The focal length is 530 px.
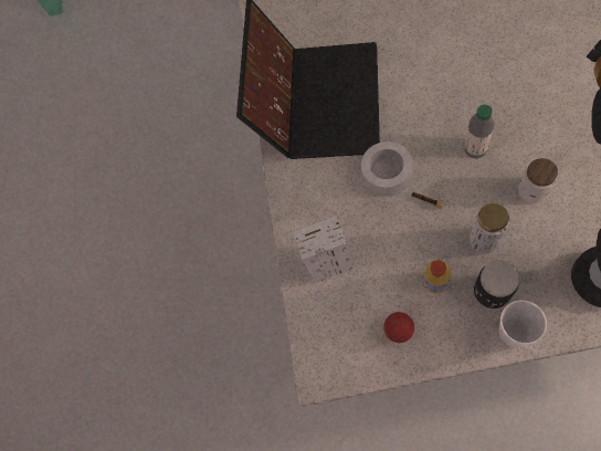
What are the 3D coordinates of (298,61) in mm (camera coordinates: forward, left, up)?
(1363, 3, 422)

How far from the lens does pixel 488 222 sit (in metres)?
0.98

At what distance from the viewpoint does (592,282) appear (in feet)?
3.28

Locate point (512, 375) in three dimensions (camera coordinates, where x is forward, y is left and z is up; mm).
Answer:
(1579, -651, -460)

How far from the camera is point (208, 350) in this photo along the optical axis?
179.3 centimetres

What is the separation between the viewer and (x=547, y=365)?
1570 mm

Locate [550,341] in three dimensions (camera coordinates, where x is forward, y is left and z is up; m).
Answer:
(1.008, -0.494, -0.227)

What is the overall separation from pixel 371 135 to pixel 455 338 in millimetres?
505

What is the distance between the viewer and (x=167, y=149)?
6.998 ft

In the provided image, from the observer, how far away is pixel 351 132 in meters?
1.25

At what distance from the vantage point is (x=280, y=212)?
4.018 ft

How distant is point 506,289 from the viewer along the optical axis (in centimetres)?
96.2

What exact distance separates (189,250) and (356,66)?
3.154ft

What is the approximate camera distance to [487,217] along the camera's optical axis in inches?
38.78

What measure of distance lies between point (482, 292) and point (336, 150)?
18.66 inches
